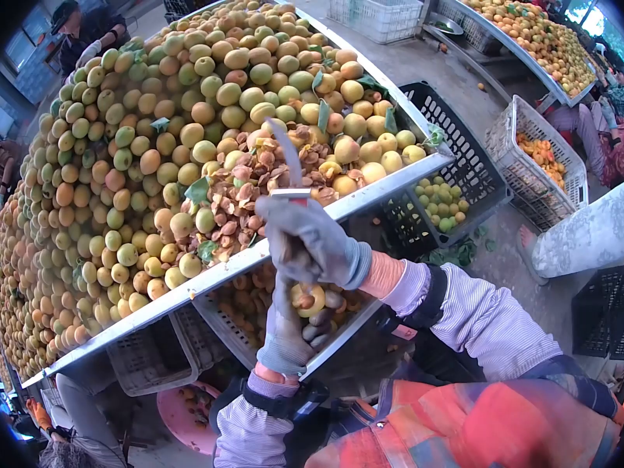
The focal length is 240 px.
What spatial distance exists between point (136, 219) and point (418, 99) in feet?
2.90

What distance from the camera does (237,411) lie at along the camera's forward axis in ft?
0.76

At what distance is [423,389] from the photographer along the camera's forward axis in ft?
0.97

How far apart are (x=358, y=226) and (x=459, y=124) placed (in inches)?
19.23

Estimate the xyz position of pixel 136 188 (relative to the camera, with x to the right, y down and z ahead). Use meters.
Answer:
(-0.335, -0.086, 0.362)

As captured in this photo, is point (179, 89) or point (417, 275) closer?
point (417, 275)

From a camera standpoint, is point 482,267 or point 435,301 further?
point 482,267

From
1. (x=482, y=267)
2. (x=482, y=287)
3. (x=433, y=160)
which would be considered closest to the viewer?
(x=482, y=287)

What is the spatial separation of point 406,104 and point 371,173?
0.16 meters

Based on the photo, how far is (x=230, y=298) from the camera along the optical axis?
1.893 feet

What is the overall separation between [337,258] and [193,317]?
0.59 metres

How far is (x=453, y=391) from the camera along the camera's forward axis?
0.591 feet

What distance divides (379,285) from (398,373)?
0.31 metres

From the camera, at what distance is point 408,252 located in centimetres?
75.9

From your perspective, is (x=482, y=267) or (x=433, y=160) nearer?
(x=433, y=160)

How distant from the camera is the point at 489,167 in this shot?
1.849 feet

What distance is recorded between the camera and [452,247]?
0.78 meters

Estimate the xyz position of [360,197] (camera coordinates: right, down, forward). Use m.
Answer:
(0.068, -0.052, 0.334)

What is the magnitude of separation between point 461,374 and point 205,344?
63.0 cm

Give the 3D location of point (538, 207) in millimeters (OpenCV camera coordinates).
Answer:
(1045, -124, 732)

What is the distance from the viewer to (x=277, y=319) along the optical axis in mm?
259

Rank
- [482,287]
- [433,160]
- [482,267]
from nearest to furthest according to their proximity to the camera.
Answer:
1. [482,287]
2. [433,160]
3. [482,267]

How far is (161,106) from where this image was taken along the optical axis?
1.081 feet
